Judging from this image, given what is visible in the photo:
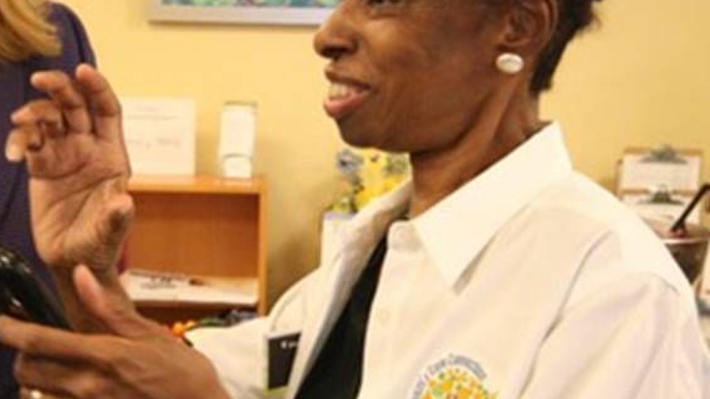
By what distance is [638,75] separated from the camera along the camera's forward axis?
3.58 meters

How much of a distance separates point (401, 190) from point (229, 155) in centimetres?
222

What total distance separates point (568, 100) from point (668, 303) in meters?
2.85

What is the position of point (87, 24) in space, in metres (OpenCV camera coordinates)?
(-0.90, -0.59, 3.35)

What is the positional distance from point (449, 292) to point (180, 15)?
2.63 m

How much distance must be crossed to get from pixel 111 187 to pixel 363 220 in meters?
0.32

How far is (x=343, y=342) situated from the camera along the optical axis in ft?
3.47

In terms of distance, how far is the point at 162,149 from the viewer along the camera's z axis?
3.31 metres

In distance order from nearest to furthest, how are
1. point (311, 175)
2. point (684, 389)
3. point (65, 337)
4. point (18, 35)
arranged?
point (65, 337), point (684, 389), point (18, 35), point (311, 175)

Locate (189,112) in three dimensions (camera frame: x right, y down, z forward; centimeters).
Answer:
(-54, -28, 330)

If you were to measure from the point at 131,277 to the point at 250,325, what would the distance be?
222 cm

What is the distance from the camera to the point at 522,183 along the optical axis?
3.00ft

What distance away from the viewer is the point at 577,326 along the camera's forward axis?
0.79 metres

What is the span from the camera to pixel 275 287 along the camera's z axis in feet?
11.9

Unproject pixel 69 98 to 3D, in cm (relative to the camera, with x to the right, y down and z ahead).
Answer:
(-25, -9, 88)

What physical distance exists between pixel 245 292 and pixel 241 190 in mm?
329

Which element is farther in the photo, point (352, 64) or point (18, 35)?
point (18, 35)

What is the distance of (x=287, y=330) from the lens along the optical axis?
113cm

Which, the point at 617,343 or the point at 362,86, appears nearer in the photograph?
the point at 617,343

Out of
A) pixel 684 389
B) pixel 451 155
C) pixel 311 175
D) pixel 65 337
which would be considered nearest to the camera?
pixel 65 337

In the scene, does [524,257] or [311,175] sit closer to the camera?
[524,257]

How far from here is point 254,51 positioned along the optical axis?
345 centimetres

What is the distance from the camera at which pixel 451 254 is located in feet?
3.00
